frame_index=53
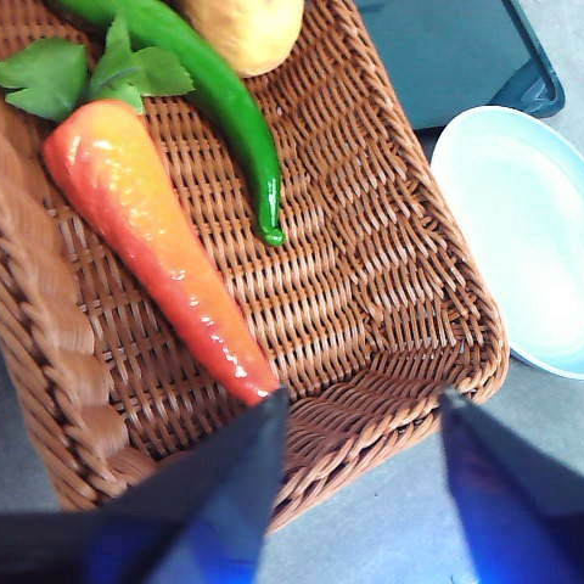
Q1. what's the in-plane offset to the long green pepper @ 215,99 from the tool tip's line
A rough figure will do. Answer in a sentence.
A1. Adjust 3 in to the left and 3 in up.

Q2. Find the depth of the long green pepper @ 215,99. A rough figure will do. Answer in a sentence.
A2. That's 10 in.

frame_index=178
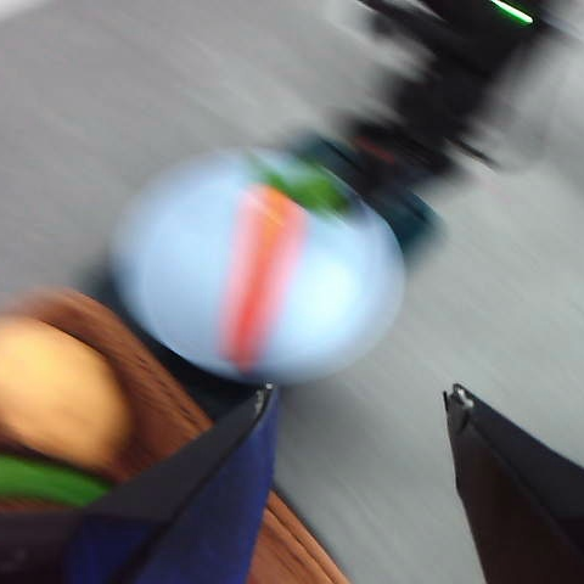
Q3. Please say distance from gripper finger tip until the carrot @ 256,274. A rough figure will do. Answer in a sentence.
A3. I'd put it at 13 in.

